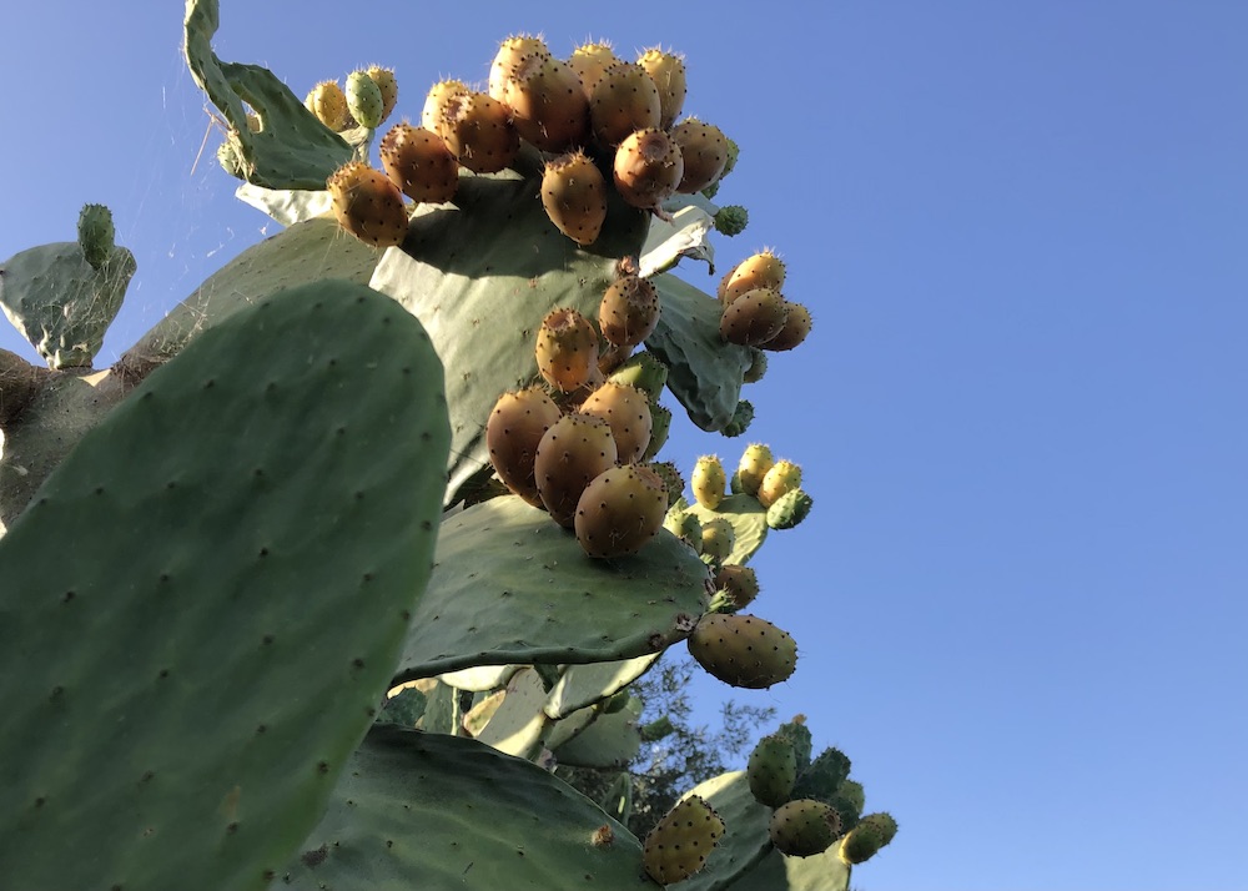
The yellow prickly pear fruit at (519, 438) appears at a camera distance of 94.4 centimetres.
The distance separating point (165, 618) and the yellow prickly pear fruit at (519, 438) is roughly 27.2 centimetres.
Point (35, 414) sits 118.8 centimetres from the camera.
